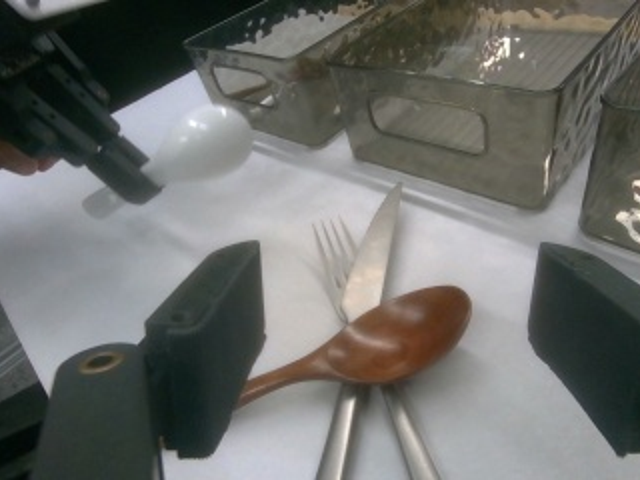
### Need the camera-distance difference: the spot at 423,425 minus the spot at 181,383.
11.0cm

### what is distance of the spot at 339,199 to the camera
30.3cm

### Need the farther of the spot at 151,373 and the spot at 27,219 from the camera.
the spot at 27,219

